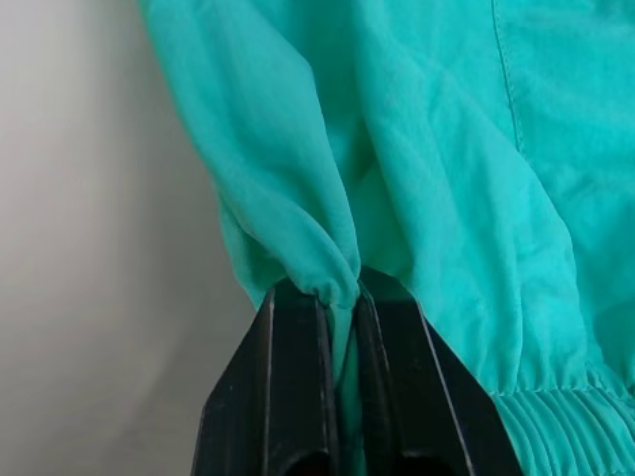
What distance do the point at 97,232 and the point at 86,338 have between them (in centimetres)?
2.7

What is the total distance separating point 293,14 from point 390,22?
0.069 ft

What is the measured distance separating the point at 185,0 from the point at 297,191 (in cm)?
4.7

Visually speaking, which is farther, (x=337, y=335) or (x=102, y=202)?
(x=102, y=202)

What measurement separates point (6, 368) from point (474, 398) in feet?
0.337

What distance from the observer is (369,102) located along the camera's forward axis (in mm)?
108

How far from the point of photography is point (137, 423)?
0.367ft

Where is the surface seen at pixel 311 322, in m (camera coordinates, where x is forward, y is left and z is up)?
(0.070, 0.001, -0.011)

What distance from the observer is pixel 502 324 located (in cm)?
10.8

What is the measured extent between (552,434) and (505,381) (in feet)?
0.041

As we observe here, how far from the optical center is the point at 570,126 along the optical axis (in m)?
0.129

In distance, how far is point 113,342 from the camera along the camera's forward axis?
11.9cm

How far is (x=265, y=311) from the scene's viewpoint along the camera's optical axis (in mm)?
73

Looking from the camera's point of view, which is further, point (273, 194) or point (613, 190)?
point (613, 190)

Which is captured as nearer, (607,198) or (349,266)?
(349,266)

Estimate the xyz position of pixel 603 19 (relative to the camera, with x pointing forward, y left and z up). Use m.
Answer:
(0.138, -0.072, 0.055)

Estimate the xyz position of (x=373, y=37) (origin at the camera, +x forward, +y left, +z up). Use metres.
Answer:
(0.112, -0.012, 0.041)

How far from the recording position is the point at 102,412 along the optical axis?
0.369 feet

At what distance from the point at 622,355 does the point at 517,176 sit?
0.045 metres

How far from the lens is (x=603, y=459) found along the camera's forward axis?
0.318 feet

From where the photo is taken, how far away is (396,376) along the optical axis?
0.063 metres
